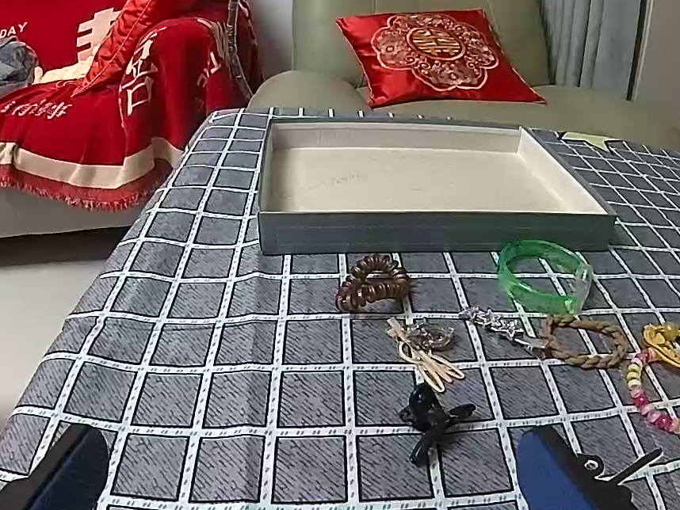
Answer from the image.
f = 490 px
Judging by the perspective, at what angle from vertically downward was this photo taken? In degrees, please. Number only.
56

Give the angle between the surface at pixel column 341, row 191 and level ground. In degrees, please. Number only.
1

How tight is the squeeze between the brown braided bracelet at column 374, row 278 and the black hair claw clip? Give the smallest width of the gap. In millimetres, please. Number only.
70

